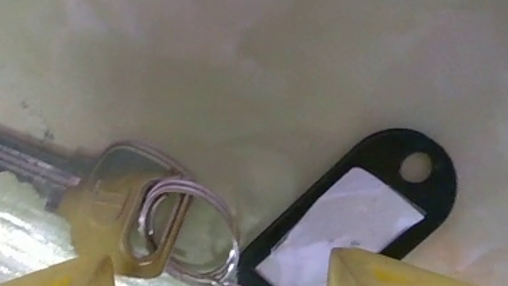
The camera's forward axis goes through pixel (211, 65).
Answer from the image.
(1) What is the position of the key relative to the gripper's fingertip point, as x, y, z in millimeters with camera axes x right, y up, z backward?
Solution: (-34, 17, -11)
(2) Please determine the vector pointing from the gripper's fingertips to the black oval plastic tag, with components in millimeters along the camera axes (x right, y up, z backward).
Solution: (25, 6, -8)
